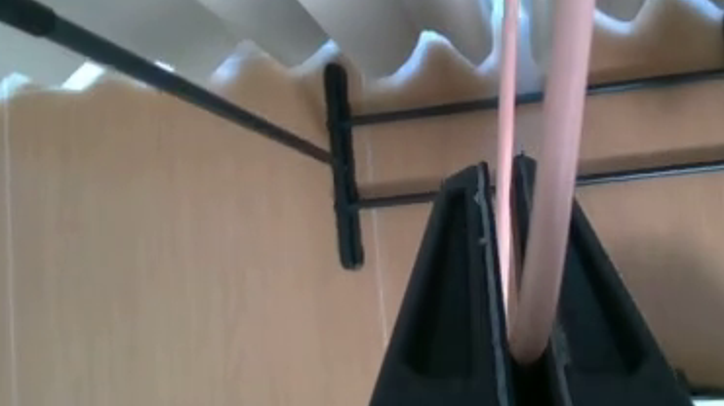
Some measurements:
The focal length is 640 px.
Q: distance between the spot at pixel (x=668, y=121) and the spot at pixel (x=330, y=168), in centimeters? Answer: 64.4 centimeters.
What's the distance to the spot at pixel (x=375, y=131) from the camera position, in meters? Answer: 1.251 meters.
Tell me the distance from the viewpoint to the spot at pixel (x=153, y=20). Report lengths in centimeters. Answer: 109.7 centimeters.
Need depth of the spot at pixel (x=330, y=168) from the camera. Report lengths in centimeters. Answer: 128.5 centimeters.
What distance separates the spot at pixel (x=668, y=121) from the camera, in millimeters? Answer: 1071 millimeters.
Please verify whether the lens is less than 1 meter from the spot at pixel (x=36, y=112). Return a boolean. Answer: False
